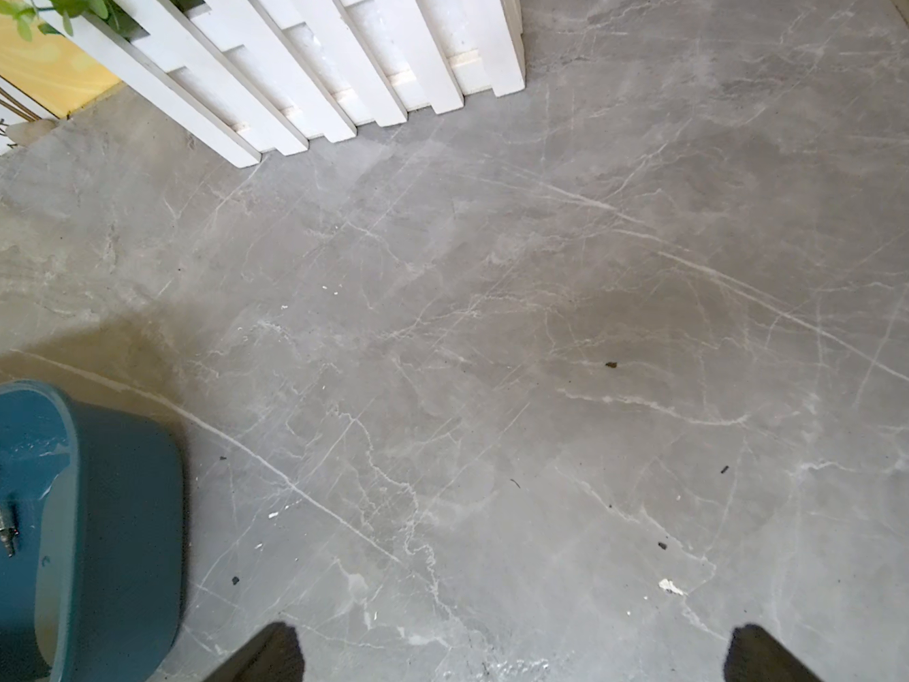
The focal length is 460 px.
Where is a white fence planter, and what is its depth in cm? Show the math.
Pixel: (297, 58)
Edge pixels: (112, 70), (523, 70)
Apparent size = 523 - 112 = 411 px
True size ≈ 21.6 cm
Depth = focal length · true size / apparent size = 460 · 21.6 / 411 = 24.2 cm
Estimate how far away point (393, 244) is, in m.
0.272
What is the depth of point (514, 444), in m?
0.230
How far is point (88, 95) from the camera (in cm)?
39.5
